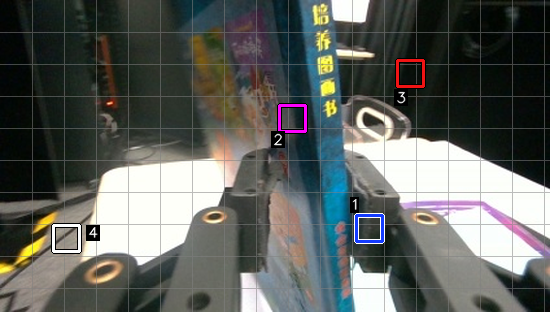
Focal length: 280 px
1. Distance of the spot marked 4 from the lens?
1.160 m.
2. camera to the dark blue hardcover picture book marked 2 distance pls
0.075 m.
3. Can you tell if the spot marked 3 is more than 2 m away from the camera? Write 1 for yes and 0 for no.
0
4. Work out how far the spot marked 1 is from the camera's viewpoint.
0.077 m.
